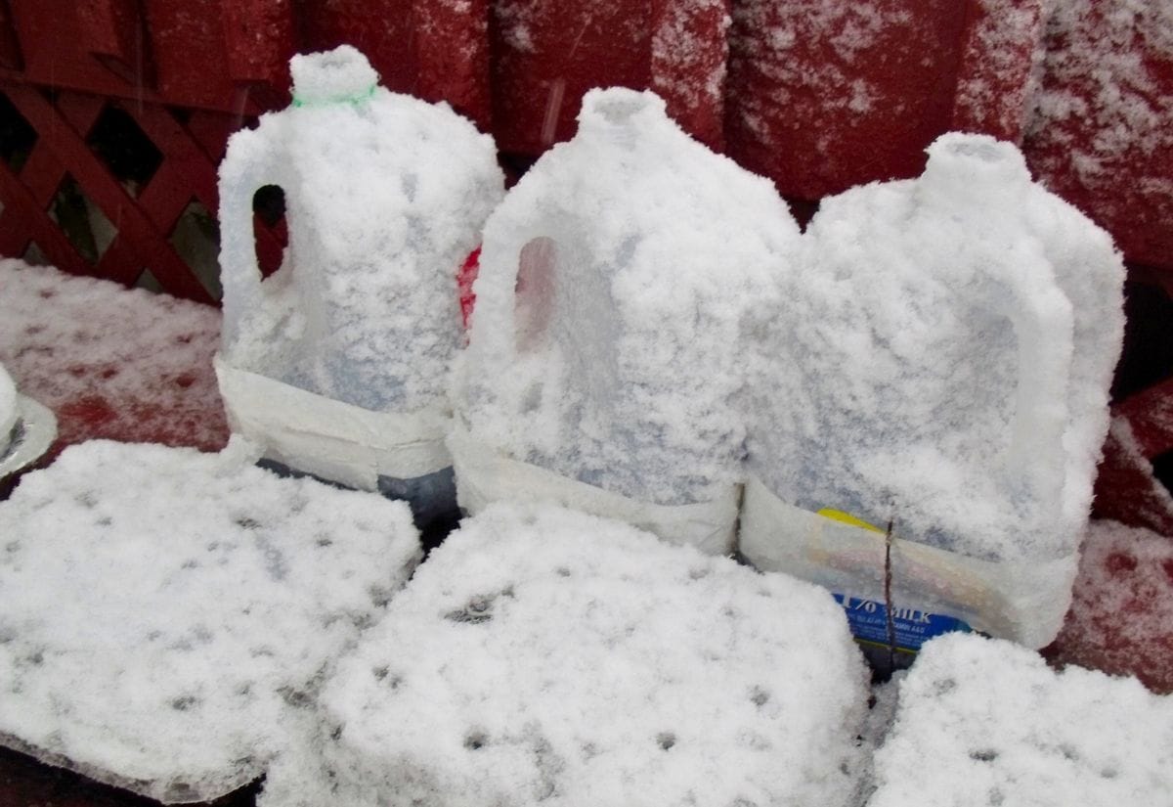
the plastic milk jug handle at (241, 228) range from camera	0.90 meters
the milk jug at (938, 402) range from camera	0.79 meters
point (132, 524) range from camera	0.87 meters
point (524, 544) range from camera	0.84 meters
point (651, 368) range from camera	0.81 meters
